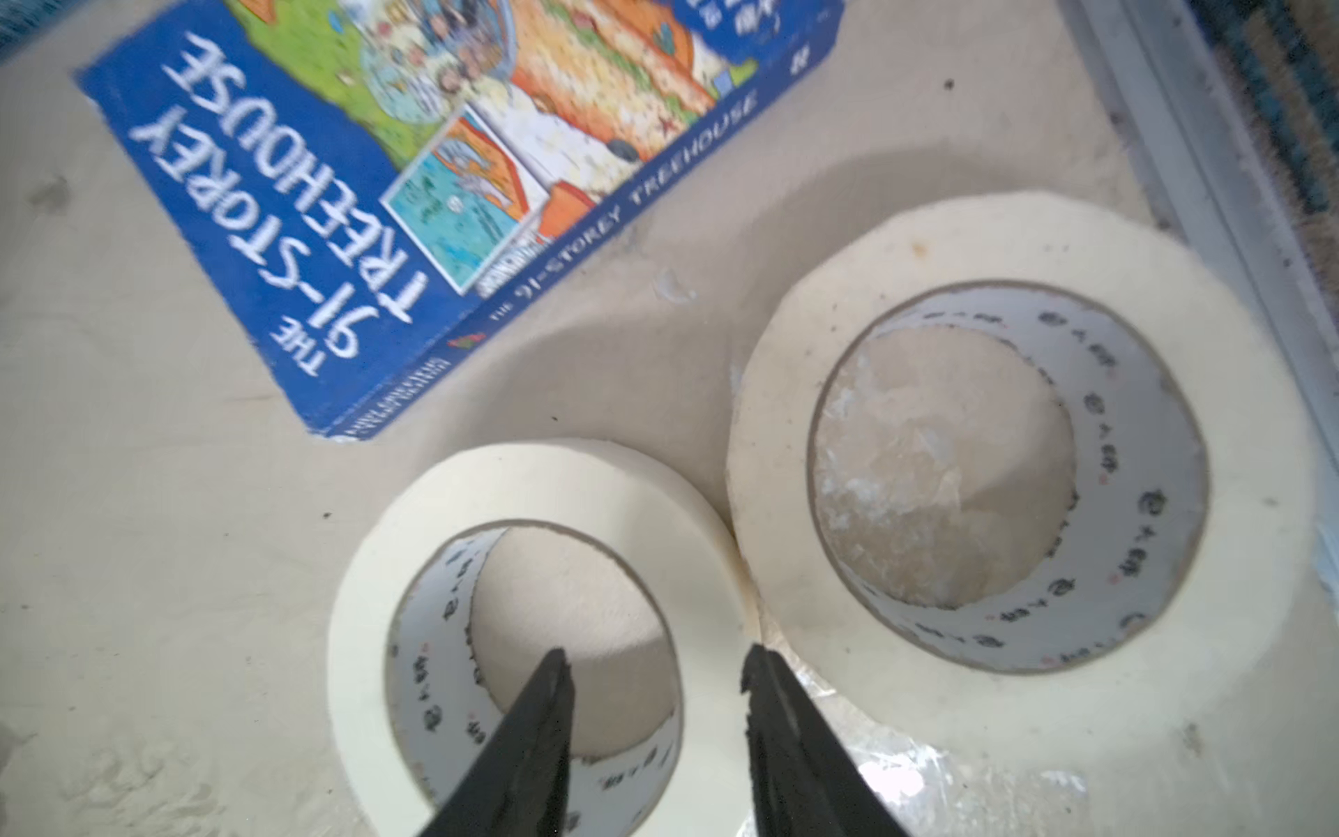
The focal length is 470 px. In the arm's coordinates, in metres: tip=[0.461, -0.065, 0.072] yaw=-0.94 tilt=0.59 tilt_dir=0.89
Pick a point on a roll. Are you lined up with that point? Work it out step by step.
Roll: at (376, 616)
Where the gripper would land: (676, 650)
Error right in the image ~ -0.078 m
Error up in the image ~ 0.004 m
Image right, in the arm's axes = (cos(yaw), sin(yaw)) = (cos(-0.94), sin(-0.94)) = (0.590, -0.808)
Image up, in the arm's axes = (-sin(yaw), cos(yaw)) = (0.808, 0.590)
Move = error right * image right + error up * image up = -0.078 * (0.590, -0.808) + 0.004 * (0.808, 0.590) = (-0.043, 0.065) m
Target = tip + move = (0.461, -0.065) + (-0.043, 0.065) = (0.418, 0.000) m
Length of the move = sqrt((-0.043)**2 + 0.065**2) = 0.078 m
Lined up (within 0.02 m)? 0.078 >= 0.02, so no
